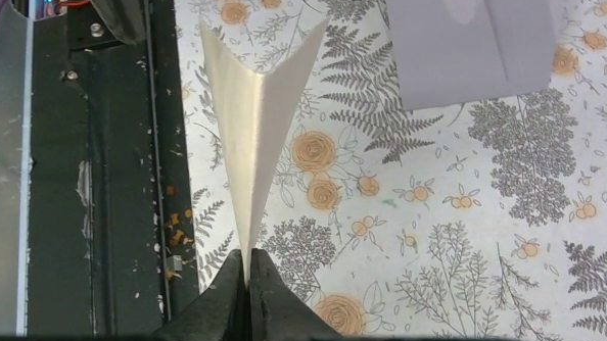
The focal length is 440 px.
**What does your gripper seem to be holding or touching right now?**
A folded, cream-coloured strip

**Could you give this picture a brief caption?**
Gripper above a floral-patterned surface

**how much to nudge the hand left or right for the pale grey-lavender envelope near (468, 27)
Answer in centimeters.**
19.6 right

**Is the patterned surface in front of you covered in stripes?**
No, flowers and leaves

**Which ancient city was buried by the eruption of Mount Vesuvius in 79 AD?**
Pompeii was buried by that eruption, as was nearby Herculaneum.

**How much farther forward along the gripper's pointing direction is the pale grey-lavender envelope near (468, 27) than the fingertips (centimeters)? Leave out the unit.**
29.5

